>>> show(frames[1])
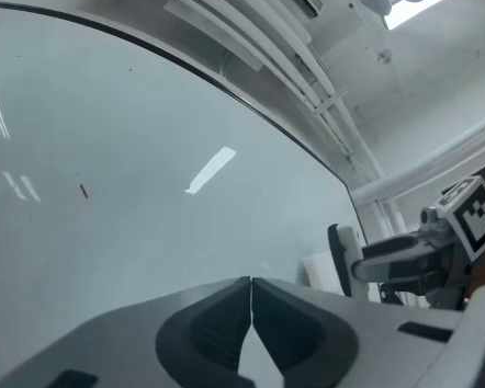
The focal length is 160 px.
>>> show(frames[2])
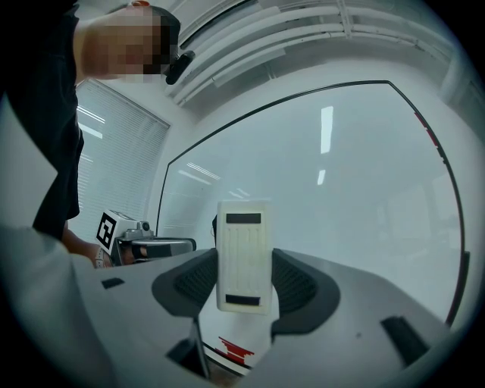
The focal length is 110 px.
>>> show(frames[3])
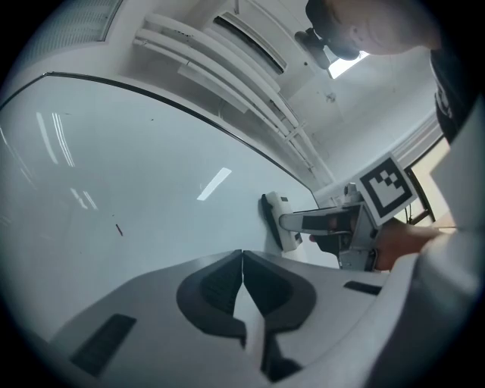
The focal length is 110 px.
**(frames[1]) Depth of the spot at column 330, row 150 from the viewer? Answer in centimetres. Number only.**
236.2

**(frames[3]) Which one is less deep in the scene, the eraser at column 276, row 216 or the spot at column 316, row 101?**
eraser at column 276, row 216

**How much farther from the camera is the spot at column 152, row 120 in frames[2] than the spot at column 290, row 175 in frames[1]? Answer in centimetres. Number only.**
59.8

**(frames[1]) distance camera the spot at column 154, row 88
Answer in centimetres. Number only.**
17.5

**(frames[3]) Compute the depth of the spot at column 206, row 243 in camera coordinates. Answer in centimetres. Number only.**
12.1

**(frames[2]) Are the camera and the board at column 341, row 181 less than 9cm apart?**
no

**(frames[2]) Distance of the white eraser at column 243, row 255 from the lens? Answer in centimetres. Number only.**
8.9

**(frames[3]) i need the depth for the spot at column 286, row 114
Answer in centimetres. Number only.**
121.7

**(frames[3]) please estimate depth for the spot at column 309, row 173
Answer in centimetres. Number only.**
222.7

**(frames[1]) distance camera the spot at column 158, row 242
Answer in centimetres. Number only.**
11.6

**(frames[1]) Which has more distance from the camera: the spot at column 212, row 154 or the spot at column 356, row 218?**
spot at column 356, row 218

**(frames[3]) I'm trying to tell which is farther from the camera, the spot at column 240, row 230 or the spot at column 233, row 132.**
spot at column 233, row 132

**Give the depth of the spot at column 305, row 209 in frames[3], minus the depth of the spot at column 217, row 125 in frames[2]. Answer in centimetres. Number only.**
-62.5

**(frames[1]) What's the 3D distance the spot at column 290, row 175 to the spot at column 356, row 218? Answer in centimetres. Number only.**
49.2

